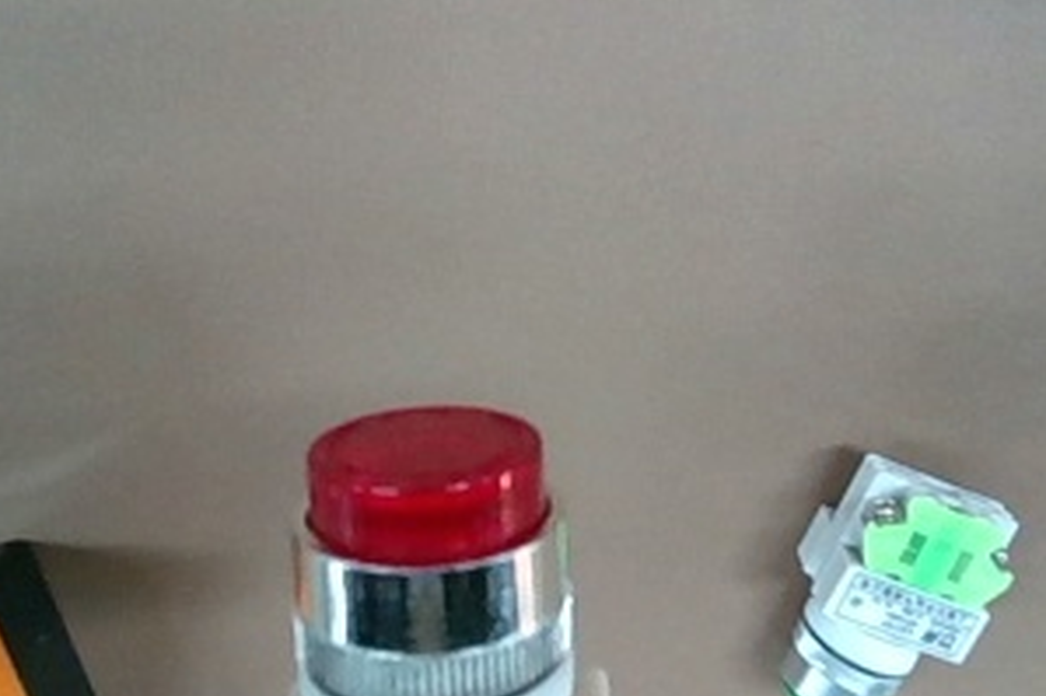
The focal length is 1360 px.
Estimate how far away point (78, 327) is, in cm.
30.4
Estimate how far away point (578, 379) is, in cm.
31.5
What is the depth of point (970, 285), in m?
0.313
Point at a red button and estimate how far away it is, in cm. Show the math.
Position in the image: (414, 487)
Opposite edges: (309, 486), (543, 486)
Size in pixels = 543 − 309 = 234 px
Physical size ≈ 2.2 cm
Distance = focal length × physical size ÷ size in pixels = 1360 × 2.2 ÷ 234 = 12.8 cm
